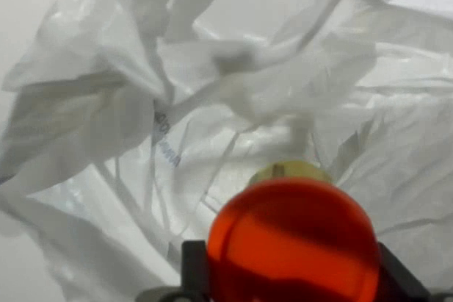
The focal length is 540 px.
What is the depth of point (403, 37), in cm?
21.7
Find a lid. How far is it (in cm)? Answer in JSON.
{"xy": [293, 250], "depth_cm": 14.9}
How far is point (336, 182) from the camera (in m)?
0.242
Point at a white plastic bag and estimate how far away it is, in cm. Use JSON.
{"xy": [238, 51], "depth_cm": 22.9}
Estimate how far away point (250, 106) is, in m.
0.243
